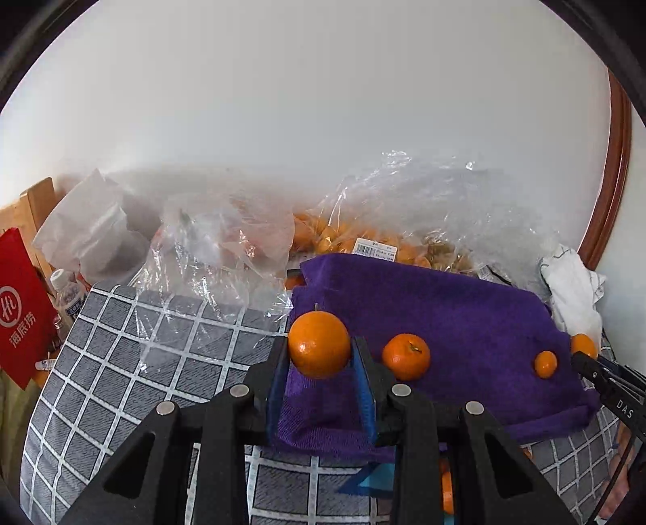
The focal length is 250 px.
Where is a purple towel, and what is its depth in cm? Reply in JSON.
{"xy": [485, 332], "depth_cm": 25.5}
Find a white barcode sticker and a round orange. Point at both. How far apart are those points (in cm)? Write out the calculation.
White barcode sticker: at (364, 246), depth ≈ 33.1 cm
Round orange: at (317, 338), depth ≈ 10.8 cm
Difference across the image ≈ 9.4 cm
Depth difference = 33.1 − 10.8 = 22.3 cm
Straight-line distance = √(difference across the image² + depth difference²) = √(9.4² + 22.3²) = 24.2 cm
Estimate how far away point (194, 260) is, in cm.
24.8
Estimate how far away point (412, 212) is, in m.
0.349
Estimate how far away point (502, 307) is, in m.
0.283
